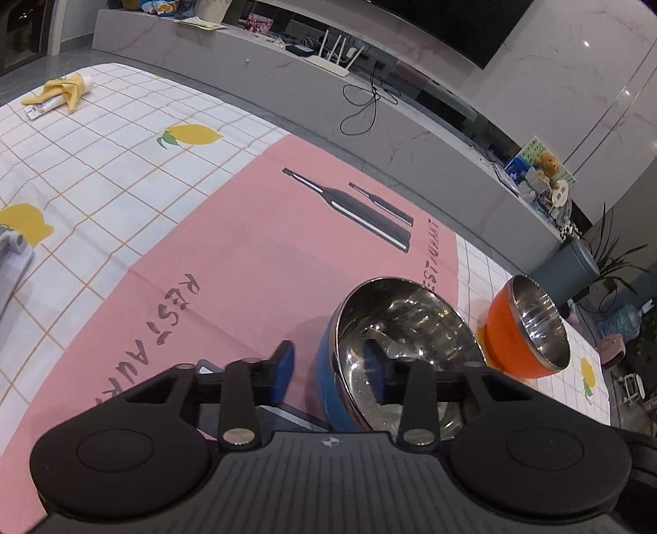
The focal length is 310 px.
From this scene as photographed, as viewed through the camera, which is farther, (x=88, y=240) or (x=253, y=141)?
(x=253, y=141)

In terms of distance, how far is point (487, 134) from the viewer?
134.7 centimetres

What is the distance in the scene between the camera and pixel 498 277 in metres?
0.437

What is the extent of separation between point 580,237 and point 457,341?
1882 mm

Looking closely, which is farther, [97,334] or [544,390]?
[544,390]

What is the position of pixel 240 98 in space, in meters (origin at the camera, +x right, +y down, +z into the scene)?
(-0.433, -0.856, 1.273)

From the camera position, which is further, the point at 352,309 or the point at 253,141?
the point at 253,141

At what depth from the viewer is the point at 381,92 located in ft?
4.037

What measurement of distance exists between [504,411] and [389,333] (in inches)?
5.99

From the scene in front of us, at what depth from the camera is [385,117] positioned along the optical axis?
119.6 cm

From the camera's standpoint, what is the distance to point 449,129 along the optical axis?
136.2 cm

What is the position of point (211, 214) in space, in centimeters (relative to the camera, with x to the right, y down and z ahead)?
(-10.9, -5.5, 26.3)

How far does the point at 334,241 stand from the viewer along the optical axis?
31.2cm

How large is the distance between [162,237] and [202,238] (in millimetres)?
35

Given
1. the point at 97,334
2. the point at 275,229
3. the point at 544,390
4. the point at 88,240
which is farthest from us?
the point at 544,390

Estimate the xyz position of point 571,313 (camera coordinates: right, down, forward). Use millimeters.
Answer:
(1397, 226, 1354)

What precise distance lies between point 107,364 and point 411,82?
162.4cm

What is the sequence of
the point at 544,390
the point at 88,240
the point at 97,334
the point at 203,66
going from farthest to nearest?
the point at 203,66 → the point at 544,390 → the point at 88,240 → the point at 97,334

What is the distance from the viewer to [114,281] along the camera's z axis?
186mm

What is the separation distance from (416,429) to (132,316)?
0.196 meters

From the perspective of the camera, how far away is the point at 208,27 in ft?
3.422

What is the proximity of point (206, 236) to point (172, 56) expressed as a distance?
1.609 metres

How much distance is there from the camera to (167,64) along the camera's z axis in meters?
1.186
